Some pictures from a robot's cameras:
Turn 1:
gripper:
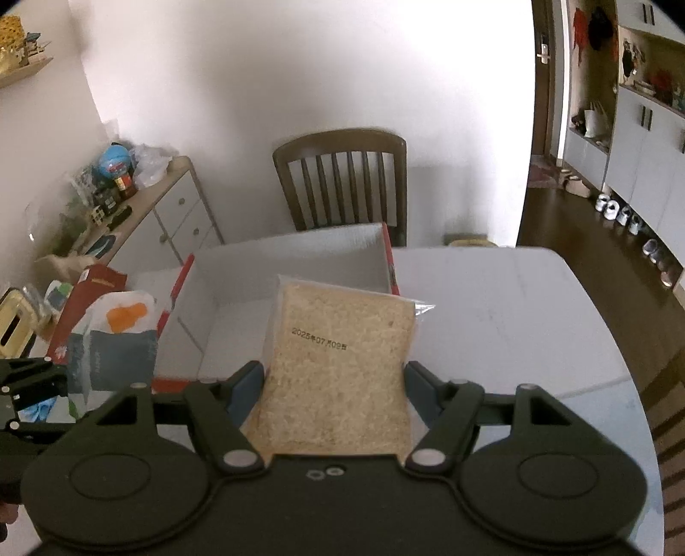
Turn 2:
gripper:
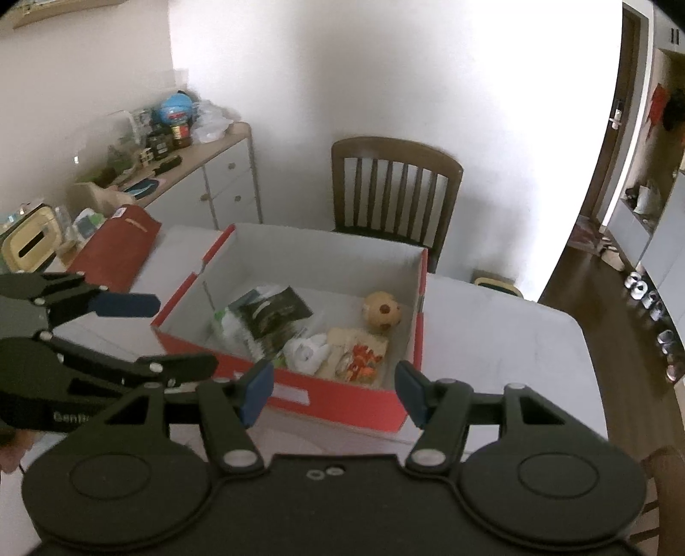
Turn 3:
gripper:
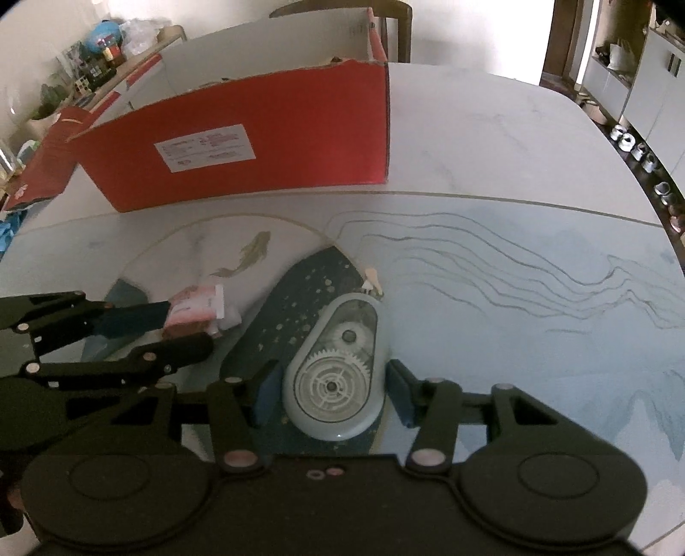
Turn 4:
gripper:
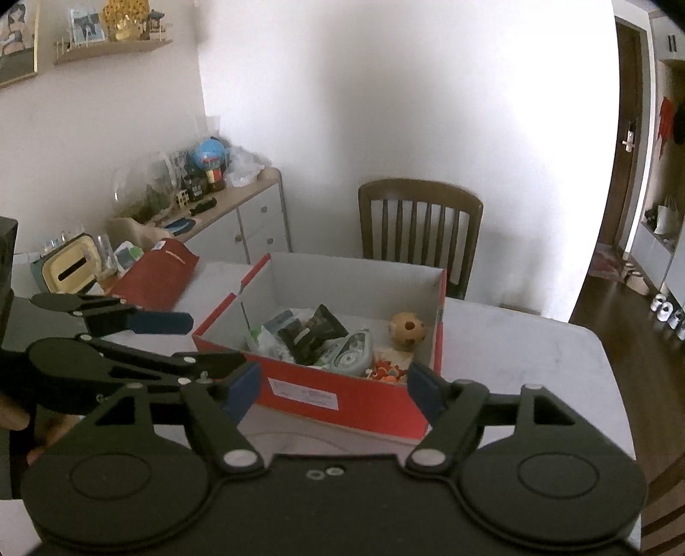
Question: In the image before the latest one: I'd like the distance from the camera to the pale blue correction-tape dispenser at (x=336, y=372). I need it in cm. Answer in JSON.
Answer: {"result_cm": 13.5}

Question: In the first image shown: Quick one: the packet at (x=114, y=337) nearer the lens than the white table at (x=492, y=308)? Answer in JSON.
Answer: {"result": true}

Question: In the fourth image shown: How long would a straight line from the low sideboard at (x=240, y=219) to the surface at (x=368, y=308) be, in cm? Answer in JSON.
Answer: {"result_cm": 70.3}

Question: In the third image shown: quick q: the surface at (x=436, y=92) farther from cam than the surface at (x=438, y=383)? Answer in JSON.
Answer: {"result": true}

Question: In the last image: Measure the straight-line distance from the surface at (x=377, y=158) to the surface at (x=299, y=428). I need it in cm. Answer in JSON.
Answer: {"result_cm": 98.1}

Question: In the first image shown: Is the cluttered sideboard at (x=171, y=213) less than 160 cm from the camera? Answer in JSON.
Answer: {"result": true}

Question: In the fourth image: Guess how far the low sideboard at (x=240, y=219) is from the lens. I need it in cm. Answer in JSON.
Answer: {"result_cm": 103.1}

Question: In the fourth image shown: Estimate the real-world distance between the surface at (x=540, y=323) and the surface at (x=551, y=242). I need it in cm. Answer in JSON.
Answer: {"result_cm": 73.4}

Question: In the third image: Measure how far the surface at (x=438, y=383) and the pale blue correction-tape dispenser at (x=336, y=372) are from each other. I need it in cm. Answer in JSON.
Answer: {"result_cm": 5.1}

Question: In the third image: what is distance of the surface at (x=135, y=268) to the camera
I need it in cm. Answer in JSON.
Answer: {"result_cm": 23.8}

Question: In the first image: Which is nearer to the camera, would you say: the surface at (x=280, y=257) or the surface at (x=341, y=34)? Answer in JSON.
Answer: {"result": "surface at (x=280, y=257)"}

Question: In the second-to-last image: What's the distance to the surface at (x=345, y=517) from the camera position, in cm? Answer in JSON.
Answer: {"result_cm": 4.2}

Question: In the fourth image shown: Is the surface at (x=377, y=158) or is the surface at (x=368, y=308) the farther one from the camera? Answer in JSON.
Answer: {"result": "surface at (x=377, y=158)"}

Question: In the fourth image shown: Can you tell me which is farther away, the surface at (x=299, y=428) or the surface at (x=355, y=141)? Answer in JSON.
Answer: {"result": "surface at (x=355, y=141)"}

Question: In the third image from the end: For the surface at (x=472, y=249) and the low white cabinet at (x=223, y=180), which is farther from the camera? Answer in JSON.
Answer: {"result": "surface at (x=472, y=249)"}

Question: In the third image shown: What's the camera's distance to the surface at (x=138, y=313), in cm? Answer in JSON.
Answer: {"result_cm": 17.2}

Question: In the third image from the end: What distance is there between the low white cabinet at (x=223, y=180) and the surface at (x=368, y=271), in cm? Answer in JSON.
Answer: {"result_cm": 80.1}

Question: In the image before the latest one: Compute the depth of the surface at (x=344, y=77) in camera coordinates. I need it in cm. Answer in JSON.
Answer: {"result_cm": 15.9}

